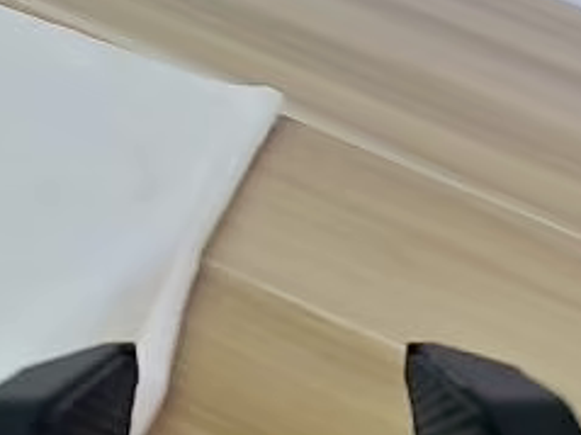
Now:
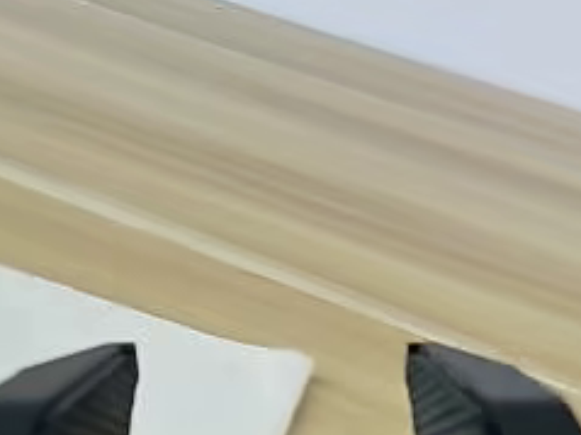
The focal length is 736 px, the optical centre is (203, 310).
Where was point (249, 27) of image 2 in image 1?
out of view
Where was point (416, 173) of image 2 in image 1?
[436, 48]
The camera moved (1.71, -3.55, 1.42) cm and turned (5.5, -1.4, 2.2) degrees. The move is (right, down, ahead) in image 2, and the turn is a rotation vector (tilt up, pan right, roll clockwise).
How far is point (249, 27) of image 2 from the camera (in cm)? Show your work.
Match in image 1: out of view, so can't triangulate
Estimated depth ≈ 52.9 cm
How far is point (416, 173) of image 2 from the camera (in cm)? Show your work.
Match in image 1: (436, 48)
Lens distortion: small
With the camera's turn undone = (436, 48) rotated by (-5.5, 1.4, -2.2) degrees = (440, 115)
Parallax in y = 115 - 173 = -58 px
Pixels from centre = 115 - 310 = -195 px
Depth = (focal length · move down - pixels from centre · move ahead) / parallax = (736 · (-3.55) - (-195) · 1.42) / (-58) = (-2612.8 - (-276.9)) / (-58) = -2335.9 / (-58) = 40.3 cm
